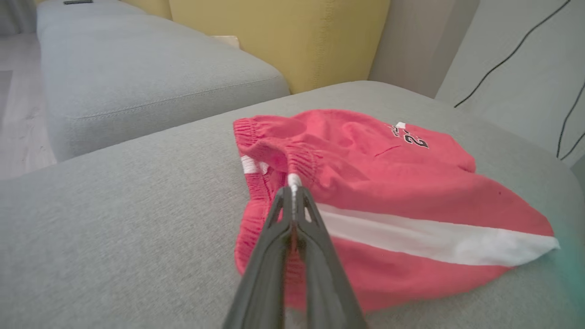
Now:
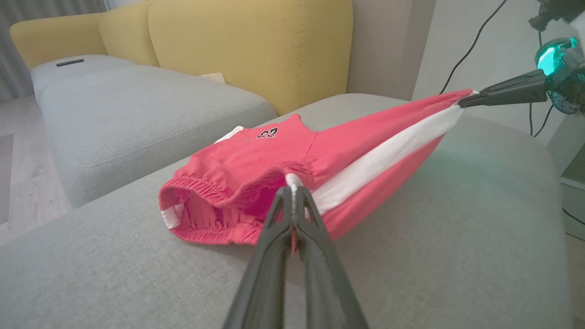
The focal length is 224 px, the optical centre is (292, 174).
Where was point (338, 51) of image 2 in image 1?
[368, 32]
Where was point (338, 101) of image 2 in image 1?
[360, 88]
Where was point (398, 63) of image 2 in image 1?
[430, 56]
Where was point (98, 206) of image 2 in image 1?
[73, 167]
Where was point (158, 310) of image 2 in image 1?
[116, 314]
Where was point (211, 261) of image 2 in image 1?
[190, 259]
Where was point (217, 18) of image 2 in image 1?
out of view
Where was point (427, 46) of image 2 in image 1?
[463, 43]
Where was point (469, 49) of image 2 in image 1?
[508, 54]
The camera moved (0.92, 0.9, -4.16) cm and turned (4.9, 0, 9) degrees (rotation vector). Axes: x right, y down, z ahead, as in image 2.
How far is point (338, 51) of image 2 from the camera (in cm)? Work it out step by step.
Match in image 1: (368, 32)
Lens distortion: small
Without the rotation = (368, 32) rotated by (-4.9, 0, -9) degrees = (344, 48)
Parallax in x = 344 - 338 = 6 px, too small to triangulate
Estimated depth: about 74.1 cm
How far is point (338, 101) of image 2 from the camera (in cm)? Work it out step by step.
Match in image 1: (360, 88)
Lens distortion: small
Without the rotation = (360, 88) rotated by (-4.9, 0, -9) degrees = (346, 100)
Parallax in x = 346 - 338 = 8 px, too small to triangulate
Estimated depth: about 58.2 cm
